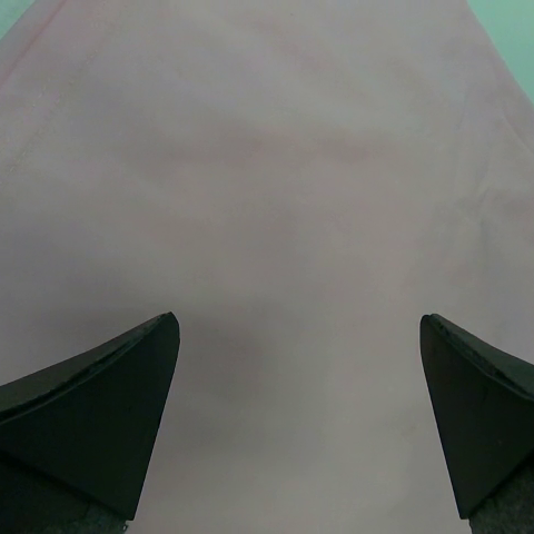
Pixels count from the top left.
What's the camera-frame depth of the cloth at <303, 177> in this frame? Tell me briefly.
241mm.
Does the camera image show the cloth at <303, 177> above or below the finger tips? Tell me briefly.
The cloth at <303, 177> appears above the finger tips in the camera image.
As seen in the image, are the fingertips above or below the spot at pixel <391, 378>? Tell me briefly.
In the image, the fingertips are above the spot at pixel <391, 378>.
